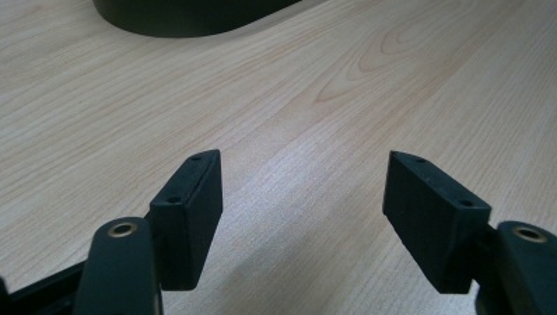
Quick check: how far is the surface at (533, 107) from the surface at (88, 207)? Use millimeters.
Estimated: 259mm.
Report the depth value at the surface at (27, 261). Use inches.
About 4.6in from the camera.
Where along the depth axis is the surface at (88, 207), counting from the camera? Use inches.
5.2in, roughly.
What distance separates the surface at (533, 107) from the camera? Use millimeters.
Around 194mm.
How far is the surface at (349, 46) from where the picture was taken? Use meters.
0.223m.
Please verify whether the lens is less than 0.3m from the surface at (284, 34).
Yes
